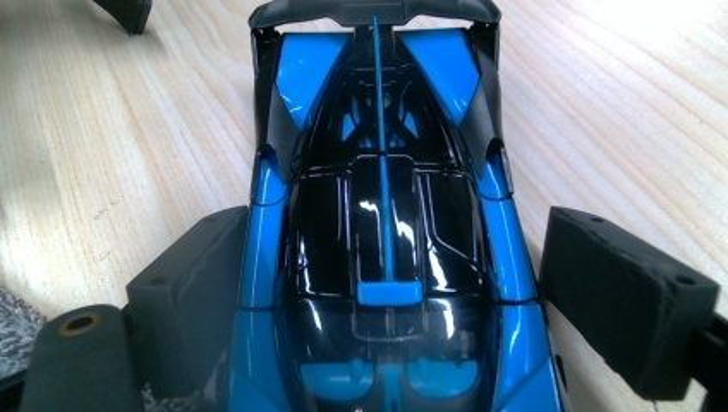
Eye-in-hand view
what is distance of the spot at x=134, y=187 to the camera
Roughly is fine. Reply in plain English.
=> The spot at x=134, y=187 is at a depth of 12 cm.
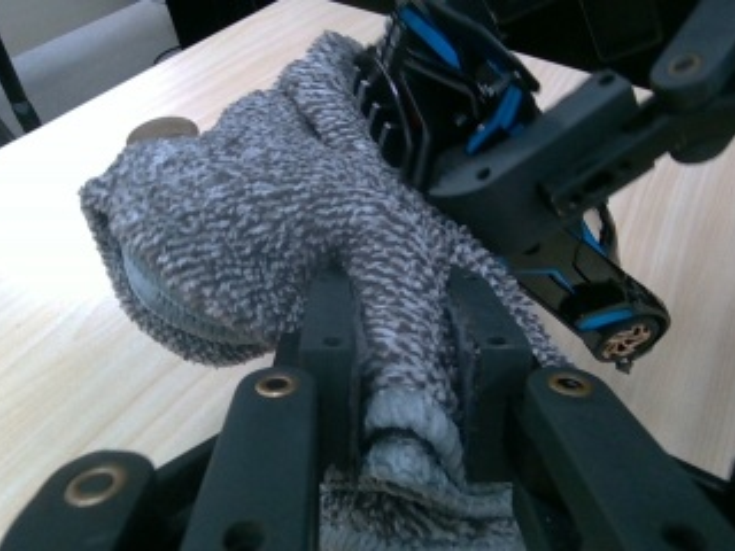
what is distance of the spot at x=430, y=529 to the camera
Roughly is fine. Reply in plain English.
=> The spot at x=430, y=529 is at a depth of 8 cm.
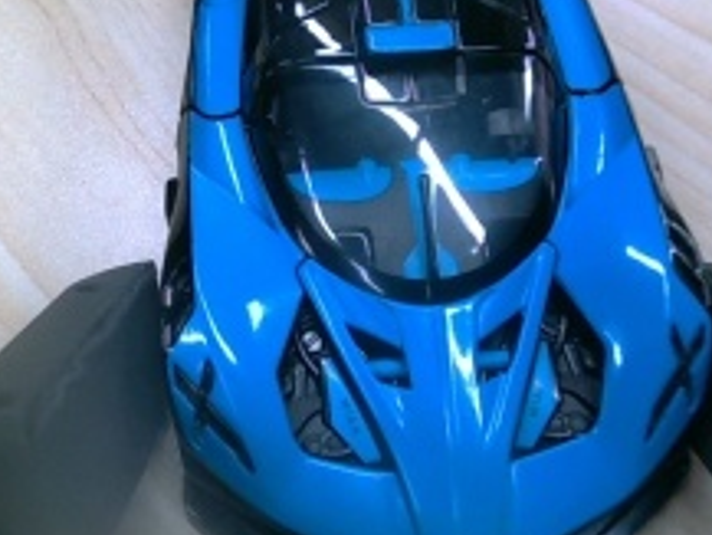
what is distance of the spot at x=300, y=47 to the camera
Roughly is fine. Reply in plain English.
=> The spot at x=300, y=47 is at a depth of 10 cm.
